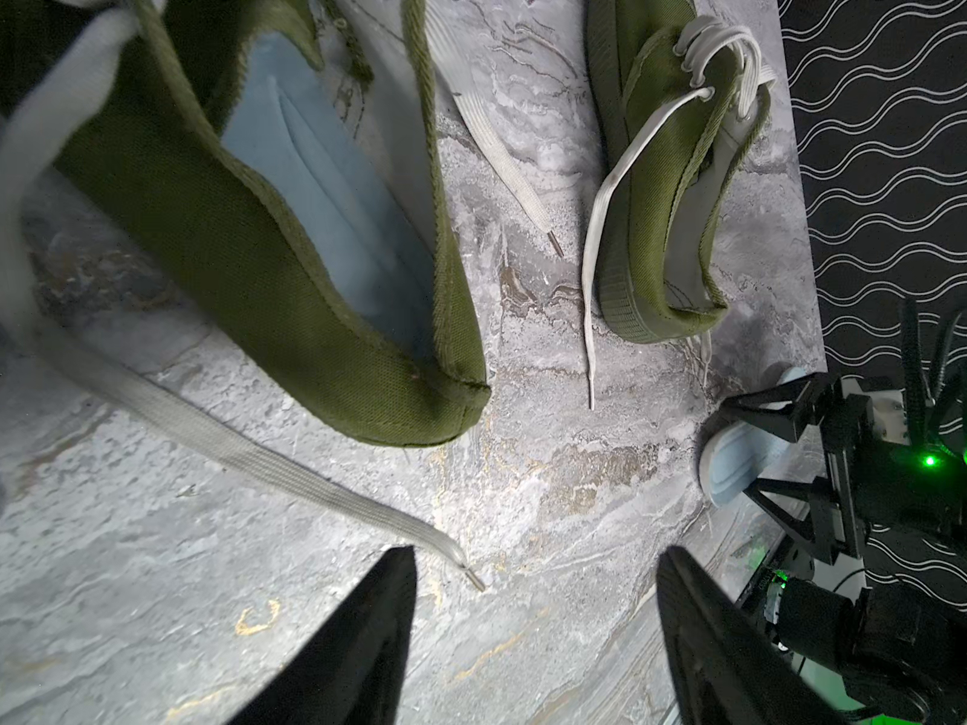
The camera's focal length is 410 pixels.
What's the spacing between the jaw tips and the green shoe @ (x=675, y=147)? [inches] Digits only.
8.8
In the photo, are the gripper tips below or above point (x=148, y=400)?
below
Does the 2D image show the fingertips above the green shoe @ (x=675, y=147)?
no
